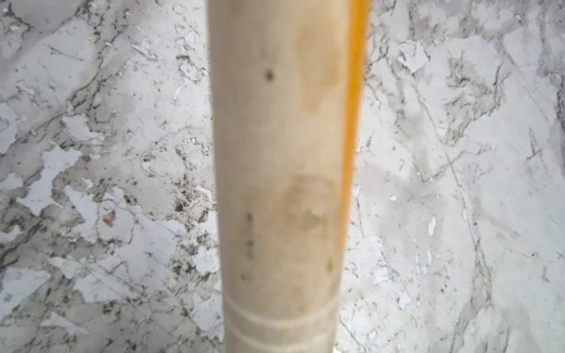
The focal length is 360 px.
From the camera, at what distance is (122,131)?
5.82 inches

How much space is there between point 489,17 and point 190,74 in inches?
8.83

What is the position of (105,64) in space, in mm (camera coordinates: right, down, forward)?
(-78, -46, 156)

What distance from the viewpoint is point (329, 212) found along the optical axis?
1.96 inches

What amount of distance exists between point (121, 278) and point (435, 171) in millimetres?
159

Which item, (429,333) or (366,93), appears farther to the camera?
(366,93)

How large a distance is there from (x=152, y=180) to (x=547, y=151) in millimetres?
236

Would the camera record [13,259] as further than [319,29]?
Yes

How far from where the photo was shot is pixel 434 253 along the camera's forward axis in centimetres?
17.9

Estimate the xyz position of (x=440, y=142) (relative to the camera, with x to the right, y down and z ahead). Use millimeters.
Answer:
(87, -18, 207)

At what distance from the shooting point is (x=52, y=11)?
15.6 cm

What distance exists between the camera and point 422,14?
0.802 ft

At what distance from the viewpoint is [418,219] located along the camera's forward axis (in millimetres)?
183

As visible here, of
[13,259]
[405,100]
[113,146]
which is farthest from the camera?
[405,100]

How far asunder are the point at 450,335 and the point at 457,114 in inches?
4.61

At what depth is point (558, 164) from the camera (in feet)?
0.772

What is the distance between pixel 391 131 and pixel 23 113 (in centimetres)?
16.9

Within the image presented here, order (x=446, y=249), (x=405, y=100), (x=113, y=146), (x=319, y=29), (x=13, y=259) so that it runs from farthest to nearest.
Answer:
(x=405, y=100), (x=446, y=249), (x=113, y=146), (x=13, y=259), (x=319, y=29)

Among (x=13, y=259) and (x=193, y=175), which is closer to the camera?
(x=13, y=259)

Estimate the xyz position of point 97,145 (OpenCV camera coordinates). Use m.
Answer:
(-0.074, -0.011, 0.142)

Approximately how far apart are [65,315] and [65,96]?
80 millimetres

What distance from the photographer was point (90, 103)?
147mm

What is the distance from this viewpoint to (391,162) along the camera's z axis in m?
0.191
